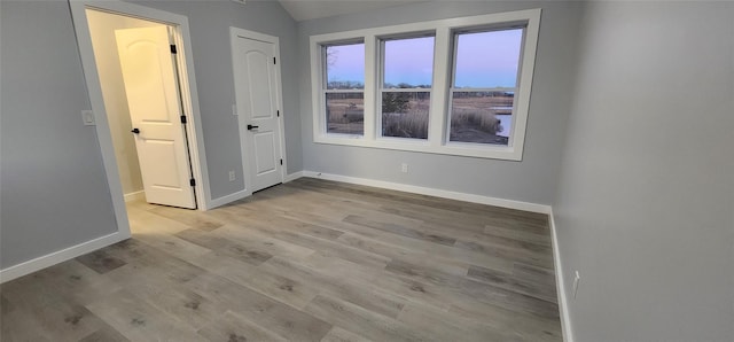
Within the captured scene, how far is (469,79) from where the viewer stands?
3.46 meters

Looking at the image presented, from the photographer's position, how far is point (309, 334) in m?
1.63

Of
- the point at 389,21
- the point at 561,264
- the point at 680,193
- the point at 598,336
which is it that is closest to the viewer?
the point at 680,193

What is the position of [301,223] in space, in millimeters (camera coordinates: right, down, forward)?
(-696, 551, 3076)

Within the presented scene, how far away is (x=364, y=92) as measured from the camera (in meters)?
4.07

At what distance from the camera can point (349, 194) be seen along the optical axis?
156 inches

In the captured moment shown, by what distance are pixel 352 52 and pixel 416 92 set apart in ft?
3.77

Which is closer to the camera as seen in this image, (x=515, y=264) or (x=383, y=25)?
(x=515, y=264)

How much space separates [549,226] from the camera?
295 cm

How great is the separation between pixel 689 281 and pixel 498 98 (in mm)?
3079

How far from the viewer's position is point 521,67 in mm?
3180

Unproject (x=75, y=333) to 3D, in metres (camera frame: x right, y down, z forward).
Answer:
(-1.65, 0.91, 1.64)

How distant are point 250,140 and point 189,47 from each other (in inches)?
49.6

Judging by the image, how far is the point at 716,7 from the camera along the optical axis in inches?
23.8

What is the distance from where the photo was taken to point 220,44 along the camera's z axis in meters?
3.34

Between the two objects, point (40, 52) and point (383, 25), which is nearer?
point (40, 52)

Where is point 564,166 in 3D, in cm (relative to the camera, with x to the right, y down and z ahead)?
(182, -4, 268)

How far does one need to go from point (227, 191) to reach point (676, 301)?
3.87 meters

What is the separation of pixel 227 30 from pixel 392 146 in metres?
2.45

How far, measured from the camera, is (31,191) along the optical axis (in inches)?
84.8

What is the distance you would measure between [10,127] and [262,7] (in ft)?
8.93

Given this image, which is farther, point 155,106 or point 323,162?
point 323,162

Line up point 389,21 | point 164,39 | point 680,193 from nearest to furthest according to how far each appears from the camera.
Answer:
point 680,193
point 164,39
point 389,21
